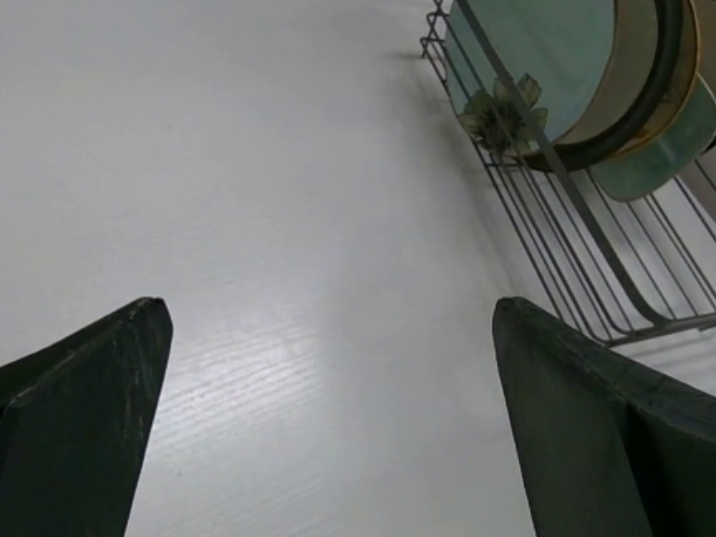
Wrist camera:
Report the depth value at the surface at x=17, y=9. Reply in plain English.
Close to 19.9 in.
The surface at x=106, y=405 or the surface at x=522, y=110, farther from camera? Reply in plain English.
That would be the surface at x=522, y=110.
How far from the surface at x=106, y=405 is the surface at x=522, y=110? Reply in plain English.
19.0 in
Can you tell how far the surface at x=277, y=113 is from the camera? Reply in plain English.
21.9 in, roughly.
Is the surface at x=580, y=372 nearer than 5 in to the camera or not?
Yes
